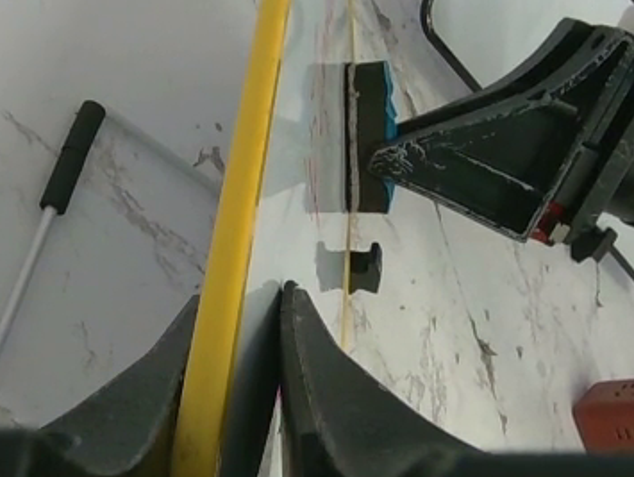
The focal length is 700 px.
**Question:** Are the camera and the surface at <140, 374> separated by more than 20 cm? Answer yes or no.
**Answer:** No

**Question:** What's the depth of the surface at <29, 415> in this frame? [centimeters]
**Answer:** ~23.9 cm

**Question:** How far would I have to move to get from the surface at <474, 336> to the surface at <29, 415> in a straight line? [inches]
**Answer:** ~12.4 in

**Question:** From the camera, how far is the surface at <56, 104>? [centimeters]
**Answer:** ~27.9 cm

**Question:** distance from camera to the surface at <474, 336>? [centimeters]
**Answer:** ~47.8 cm

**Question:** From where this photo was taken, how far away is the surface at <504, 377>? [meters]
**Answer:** ~0.496 m

